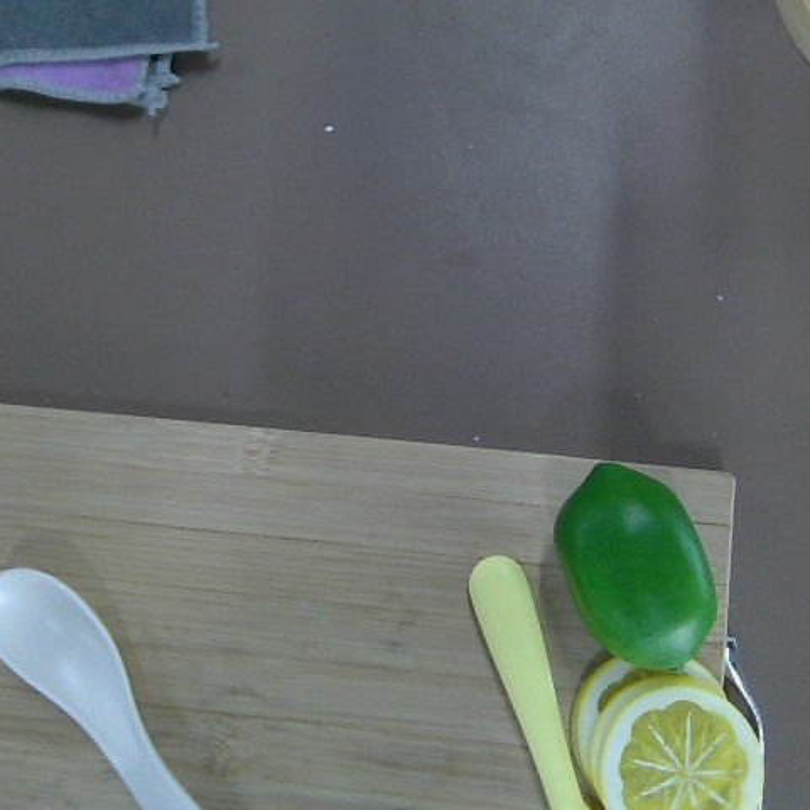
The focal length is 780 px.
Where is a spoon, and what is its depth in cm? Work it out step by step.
Pixel: (503, 608)
Endpoints: (507, 691), (552, 679)
Span in the image = sqrt((552 - 507)^2 + (691 - 679)^2) = 47 px
Physical span: about 1.7 cm
Depth = focal length * physical span / span in the image = 780 * 1.7 / 47 = 28.2 cm
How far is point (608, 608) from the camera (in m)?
0.255
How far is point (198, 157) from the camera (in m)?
0.340
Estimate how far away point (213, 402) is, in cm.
32.7
